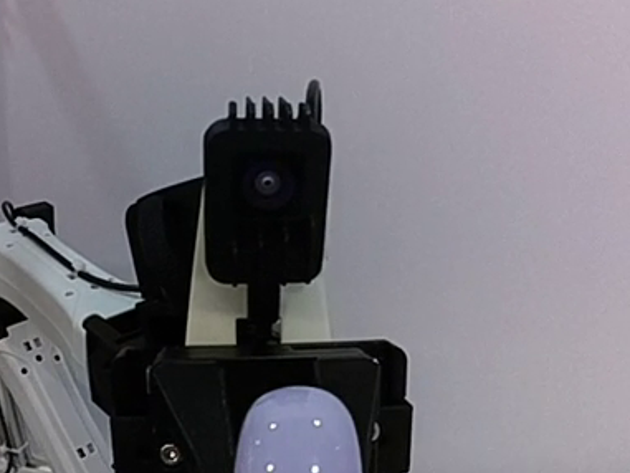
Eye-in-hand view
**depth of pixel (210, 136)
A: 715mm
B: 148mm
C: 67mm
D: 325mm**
B

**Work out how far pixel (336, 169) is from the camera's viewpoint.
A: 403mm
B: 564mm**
B

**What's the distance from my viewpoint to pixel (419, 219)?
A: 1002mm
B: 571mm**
B

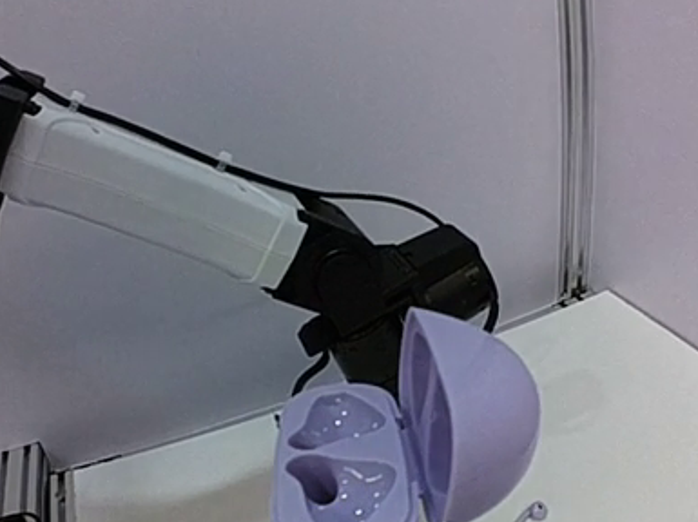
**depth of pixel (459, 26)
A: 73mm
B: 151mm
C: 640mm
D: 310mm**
C

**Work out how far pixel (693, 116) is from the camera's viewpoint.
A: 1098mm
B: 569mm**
B

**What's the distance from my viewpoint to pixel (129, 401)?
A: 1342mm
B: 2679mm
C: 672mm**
C

